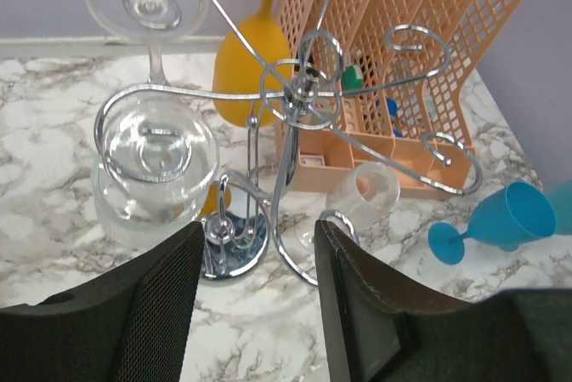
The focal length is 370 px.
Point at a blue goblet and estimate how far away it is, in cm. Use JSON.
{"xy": [514, 219], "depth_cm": 47.5}
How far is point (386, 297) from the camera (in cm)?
7.2
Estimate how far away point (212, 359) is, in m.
0.45
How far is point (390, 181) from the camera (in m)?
0.42
